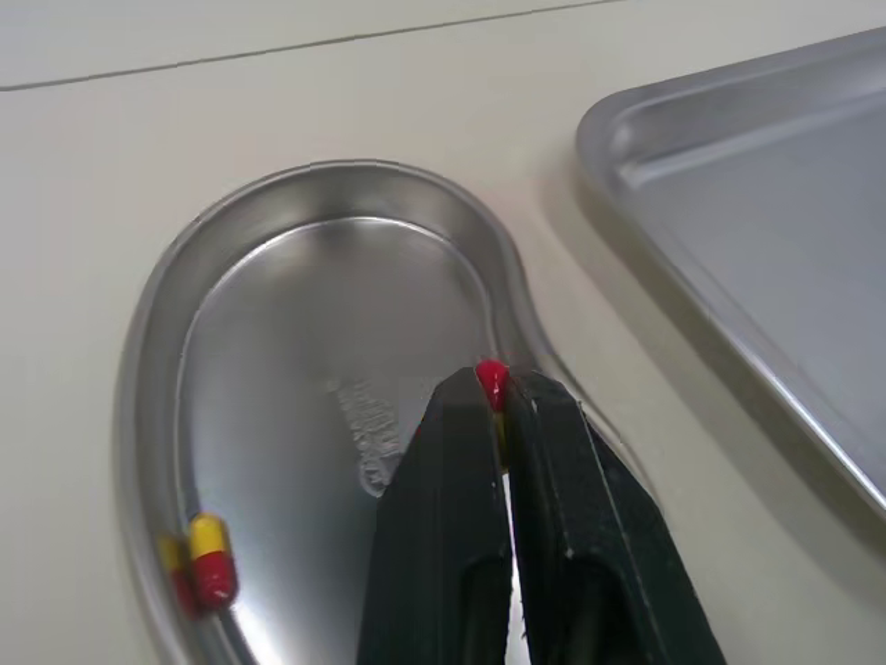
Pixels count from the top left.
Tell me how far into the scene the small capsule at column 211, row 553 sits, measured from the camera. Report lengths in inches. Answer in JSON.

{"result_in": 4.7}

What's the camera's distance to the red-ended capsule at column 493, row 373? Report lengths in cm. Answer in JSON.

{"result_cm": 9.7}

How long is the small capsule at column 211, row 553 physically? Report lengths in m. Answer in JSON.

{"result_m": 0.021}

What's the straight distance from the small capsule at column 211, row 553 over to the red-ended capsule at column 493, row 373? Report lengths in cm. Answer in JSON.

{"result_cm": 7.7}

